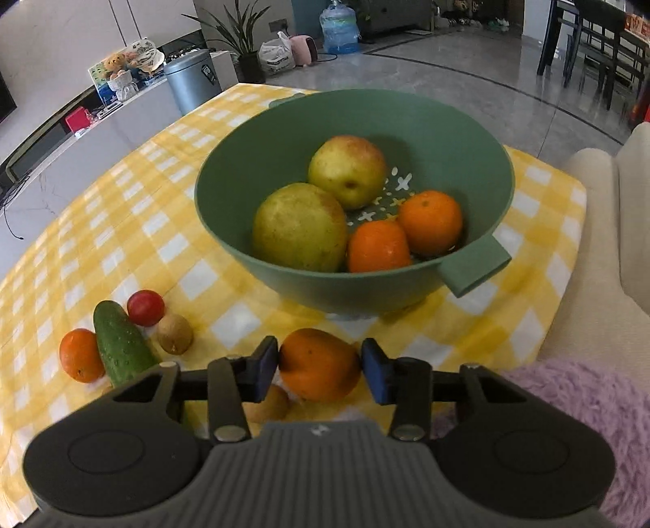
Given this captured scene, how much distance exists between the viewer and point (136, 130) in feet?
3.99

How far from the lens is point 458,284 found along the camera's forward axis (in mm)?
106

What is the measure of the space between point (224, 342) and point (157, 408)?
0.443 feet

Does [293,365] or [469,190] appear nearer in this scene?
[293,365]

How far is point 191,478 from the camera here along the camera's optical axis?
41mm

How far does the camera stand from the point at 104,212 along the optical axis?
322 mm

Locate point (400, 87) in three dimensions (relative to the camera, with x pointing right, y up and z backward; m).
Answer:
(0.409, 0.960, -1.323)

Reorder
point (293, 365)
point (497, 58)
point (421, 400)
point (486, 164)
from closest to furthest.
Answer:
1. point (421, 400)
2. point (293, 365)
3. point (486, 164)
4. point (497, 58)

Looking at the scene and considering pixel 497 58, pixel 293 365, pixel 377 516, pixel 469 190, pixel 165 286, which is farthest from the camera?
pixel 497 58

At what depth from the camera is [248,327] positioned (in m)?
0.20

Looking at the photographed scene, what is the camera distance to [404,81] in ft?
4.50

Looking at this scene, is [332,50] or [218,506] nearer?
[218,506]

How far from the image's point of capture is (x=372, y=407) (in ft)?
0.50

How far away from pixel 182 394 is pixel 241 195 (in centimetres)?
15.7

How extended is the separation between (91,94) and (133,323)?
1772mm

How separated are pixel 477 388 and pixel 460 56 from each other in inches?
98.77

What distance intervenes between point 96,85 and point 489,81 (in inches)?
88.13

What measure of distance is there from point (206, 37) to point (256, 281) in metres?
1.98

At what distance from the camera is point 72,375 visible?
6.43 inches

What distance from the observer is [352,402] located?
0.16 metres

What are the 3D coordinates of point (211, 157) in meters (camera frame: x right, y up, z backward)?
(-0.074, 0.078, -0.186)

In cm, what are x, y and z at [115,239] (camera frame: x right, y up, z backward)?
(-22.9, 3.8, -28.2)

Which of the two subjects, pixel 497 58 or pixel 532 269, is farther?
pixel 497 58
